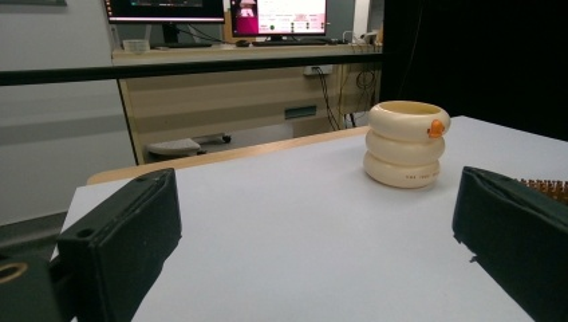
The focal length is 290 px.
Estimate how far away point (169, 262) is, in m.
0.266
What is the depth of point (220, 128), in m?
1.556
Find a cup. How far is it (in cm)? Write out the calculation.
Pixel: (409, 124)
Edges: (365, 139), (444, 149)
Size in the image = sqrt((444 - 365)^2 + (149 - 139)^2) = 80 px
Physical size: about 9.8 cm
Depth = focal length * physical size / size in the image = 290 * 9.8 / 80 = 35.5 cm
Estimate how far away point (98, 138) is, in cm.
127.4
